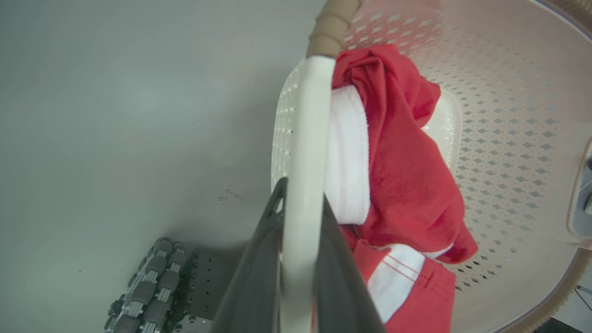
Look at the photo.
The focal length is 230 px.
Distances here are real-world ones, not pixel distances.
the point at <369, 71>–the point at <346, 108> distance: 1.2 inches
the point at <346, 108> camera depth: 5.1 inches
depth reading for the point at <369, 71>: 5.4 inches
